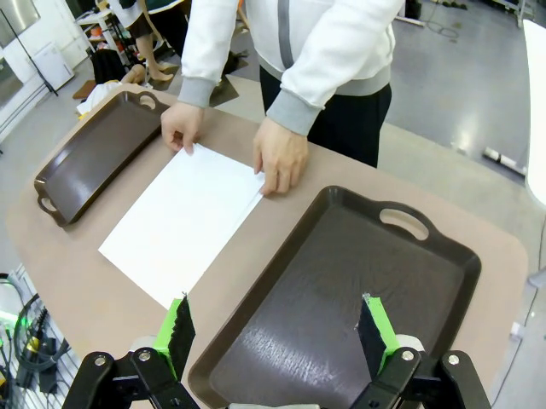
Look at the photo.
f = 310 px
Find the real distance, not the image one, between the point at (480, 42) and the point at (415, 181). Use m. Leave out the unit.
2.035

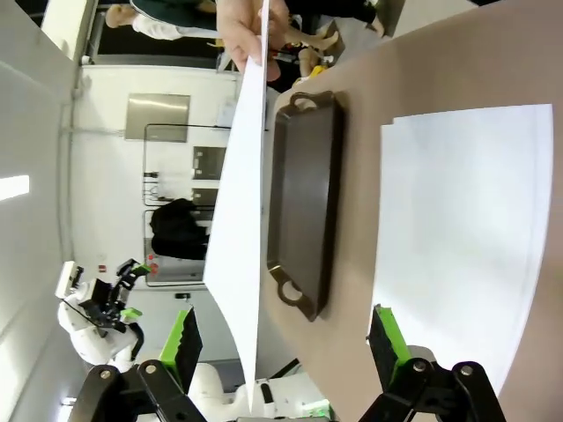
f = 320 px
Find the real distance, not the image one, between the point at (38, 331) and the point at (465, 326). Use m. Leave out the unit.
3.620

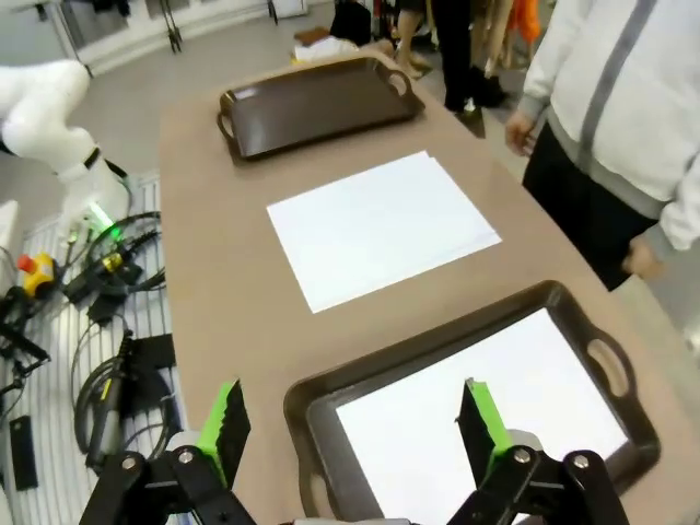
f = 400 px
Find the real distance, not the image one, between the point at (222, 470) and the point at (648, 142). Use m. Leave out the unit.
0.700

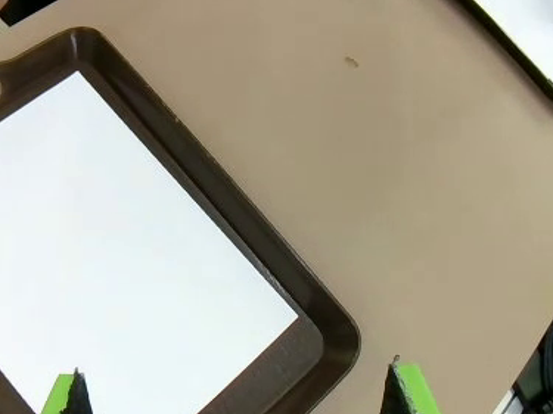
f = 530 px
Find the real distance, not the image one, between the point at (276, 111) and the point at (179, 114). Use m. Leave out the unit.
0.095

